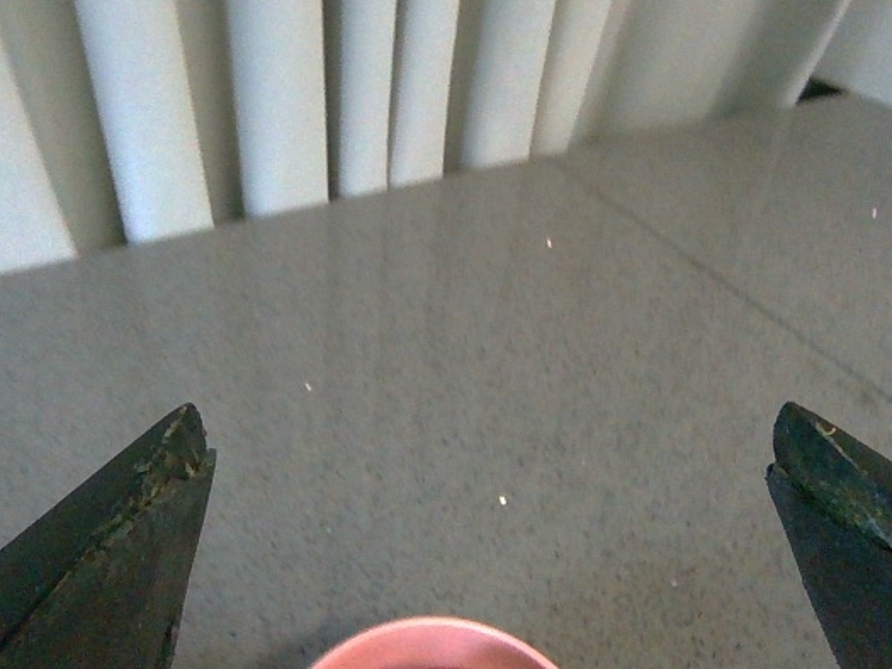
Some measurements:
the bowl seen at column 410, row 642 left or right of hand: left
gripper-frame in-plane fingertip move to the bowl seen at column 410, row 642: left by 1.1 centimetres, down by 18.3 centimetres
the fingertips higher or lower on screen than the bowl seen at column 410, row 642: higher
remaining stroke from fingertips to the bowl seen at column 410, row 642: 7.5 centimetres
